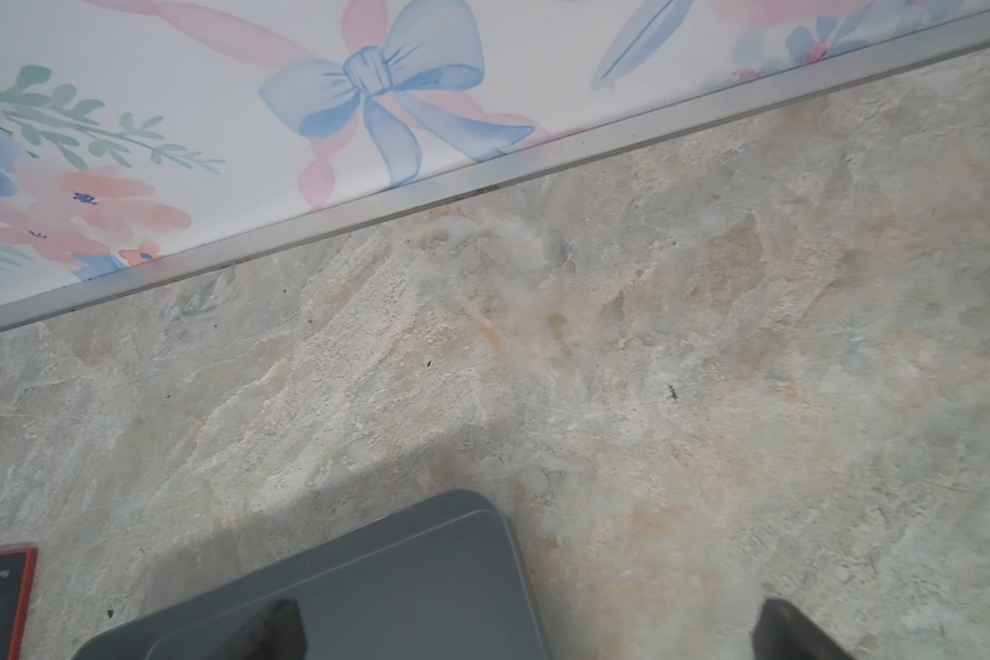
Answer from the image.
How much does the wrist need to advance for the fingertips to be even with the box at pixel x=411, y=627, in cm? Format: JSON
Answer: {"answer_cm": 10.6}
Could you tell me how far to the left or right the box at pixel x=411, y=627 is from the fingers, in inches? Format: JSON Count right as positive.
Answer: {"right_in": -2.6}
